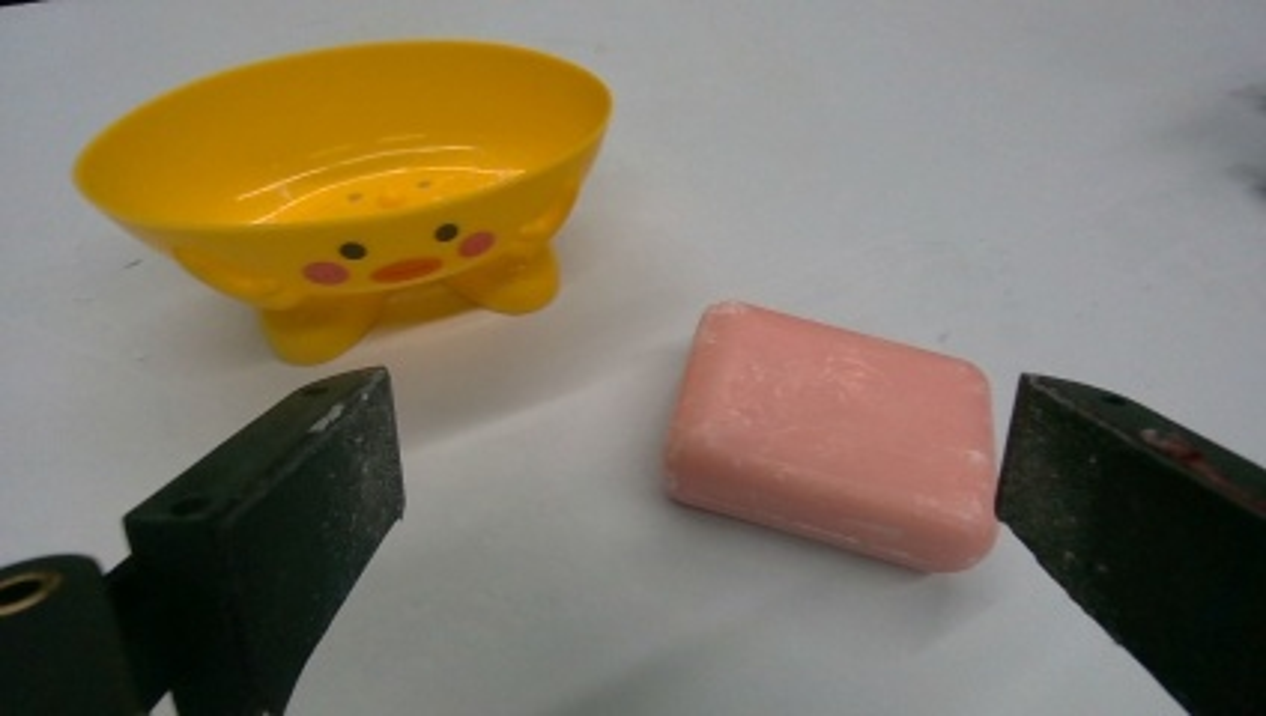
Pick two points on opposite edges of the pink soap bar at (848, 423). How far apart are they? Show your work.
Actual span ≈ 5.1 cm
Edge pixels: (819, 537), (871, 337)
Span in the image = √((871 - 819)² + (537 - 337)²) = 207 px
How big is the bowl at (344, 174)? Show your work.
Actual span ≈ 10.6 cm
Edge pixels: (153, 245), (603, 136)
Span in the image = √((603 - 153)² + (245 - 136)²) = 463 px
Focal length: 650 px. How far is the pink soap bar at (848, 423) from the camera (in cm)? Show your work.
Distance = focal length × actual span / span in the image = 650 × 5.1 / 207 = 16.0 cm
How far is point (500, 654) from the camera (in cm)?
14.3
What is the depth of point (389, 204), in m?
0.192
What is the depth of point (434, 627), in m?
0.146
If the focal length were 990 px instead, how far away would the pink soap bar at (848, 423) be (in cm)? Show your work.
Distance = focal length × actual span / span in the image = 990 × 5.1 / 207 = 24.4 cm
